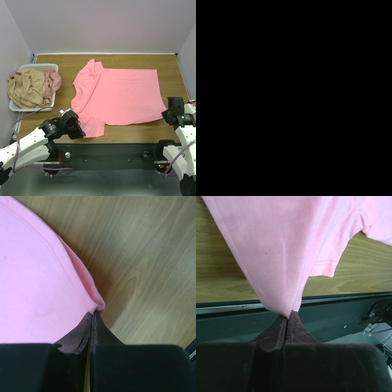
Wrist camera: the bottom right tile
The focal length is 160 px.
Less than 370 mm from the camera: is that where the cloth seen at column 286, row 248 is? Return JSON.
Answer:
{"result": true}
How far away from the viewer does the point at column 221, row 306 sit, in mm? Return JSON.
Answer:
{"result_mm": 182}
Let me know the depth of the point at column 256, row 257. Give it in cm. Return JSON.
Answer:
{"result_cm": 15.1}
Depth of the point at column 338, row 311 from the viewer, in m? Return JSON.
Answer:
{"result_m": 0.331}
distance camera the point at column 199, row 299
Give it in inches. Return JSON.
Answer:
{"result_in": 6.4}
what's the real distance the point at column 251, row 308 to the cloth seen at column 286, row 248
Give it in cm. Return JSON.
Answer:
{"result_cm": 9.4}
